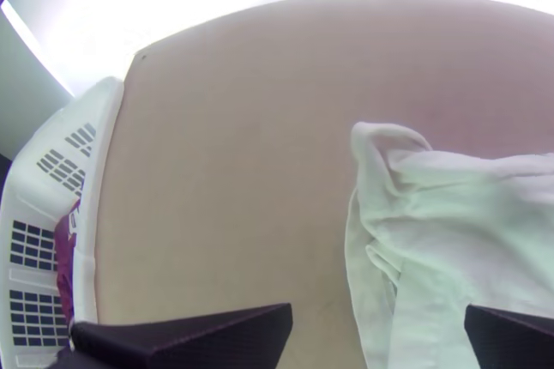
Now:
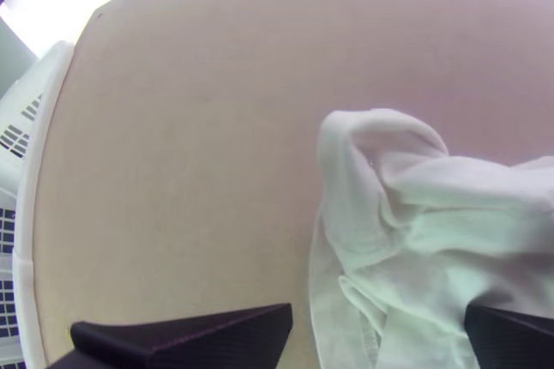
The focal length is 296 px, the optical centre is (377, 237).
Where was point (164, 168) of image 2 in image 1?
[230, 180]
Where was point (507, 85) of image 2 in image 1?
[484, 107]
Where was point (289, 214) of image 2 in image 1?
[329, 209]
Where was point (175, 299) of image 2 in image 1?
[240, 275]
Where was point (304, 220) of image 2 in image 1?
[340, 212]
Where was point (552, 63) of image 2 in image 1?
[523, 83]
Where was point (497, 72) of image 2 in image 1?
[476, 98]
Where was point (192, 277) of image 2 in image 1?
[255, 257]
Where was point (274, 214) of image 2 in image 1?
[319, 209]
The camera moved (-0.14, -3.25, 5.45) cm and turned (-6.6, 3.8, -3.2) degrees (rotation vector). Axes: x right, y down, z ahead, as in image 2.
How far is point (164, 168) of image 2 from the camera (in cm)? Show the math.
Match in image 1: (230, 180)
Lens distortion: too large to triangulate
Estimated depth ≈ 12.8 cm
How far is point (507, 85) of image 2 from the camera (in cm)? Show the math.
Match in image 1: (484, 107)
Lens distortion: too large to triangulate
Estimated depth ≈ 16.2 cm
